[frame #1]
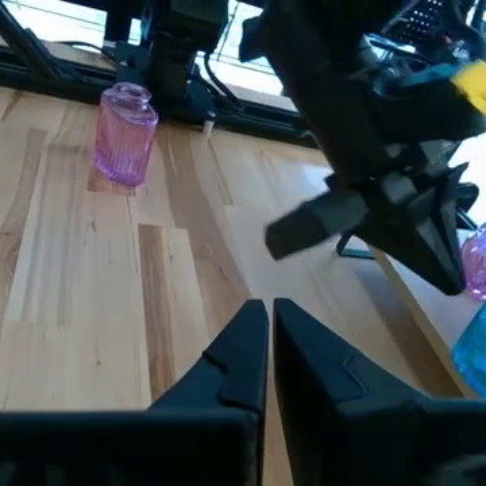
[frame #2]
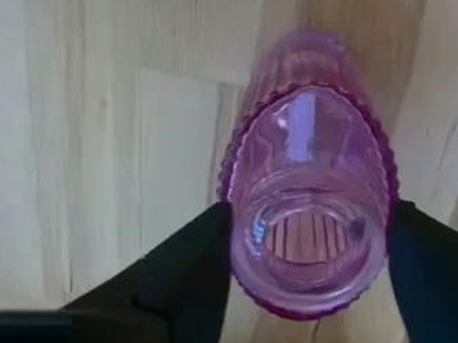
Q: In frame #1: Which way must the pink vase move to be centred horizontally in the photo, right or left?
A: right
